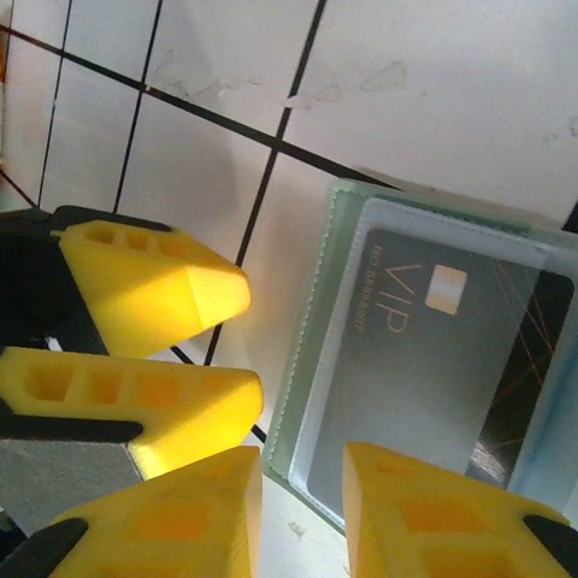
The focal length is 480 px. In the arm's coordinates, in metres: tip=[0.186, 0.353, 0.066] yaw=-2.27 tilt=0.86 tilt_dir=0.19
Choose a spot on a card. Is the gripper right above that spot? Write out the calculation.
Card: pixel (435, 361)
Spot straight below the gripper: (412, 426)
Offset right in the image ≈ 0.008 m
Offset up in the image ≈ 0.017 m
Image right, in the arm's axes = (cos(yaw), sin(yaw)) = (cos(-2.27), sin(-2.27)) = (-0.644, -0.765)
Image up, in the arm's axes = (-sin(yaw), cos(yaw)) = (0.765, -0.644)
Move = offset right × image right + offset up × image up = 0.008 × (-0.644, -0.765) + 0.017 × (0.765, -0.644) = (0.008, -0.017) m
Goal = tip + move = (0.186, 0.353) + (0.008, -0.017) = (0.194, 0.336) m
Distance to move = √(0.008² + (-0.017)²) = 0.019 m
Lined up (within 0.02 m)? 0.019 < 0.02, so yes
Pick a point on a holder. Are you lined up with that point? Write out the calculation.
Holder: pixel (320, 313)
Spot straight below the gripper: (412, 426)
Offset right in the image ≈ -0.032 m
Offset up in the image ≈ 0.030 m
Image right, in the arm's axes = (cos(yaw), sin(yaw)) = (cos(-2.27), sin(-2.27)) = (-0.644, -0.765)
Image up, in the arm's axes = (-sin(yaw), cos(yaw)) = (0.765, -0.644)
Move = offset right × image right + offset up × image up = -0.032 × (-0.644, -0.765) + 0.030 × (0.765, -0.644) = (0.044, 0.005) m
Goal = tip + move = (0.186, 0.353) + (0.044, 0.005) = (0.230, 0.358) m
Distance to move = √(0.044² + 0.005²) = 0.044 m
Lined up (within 0.02 m)? 0.044 ≥ 0.02, so no
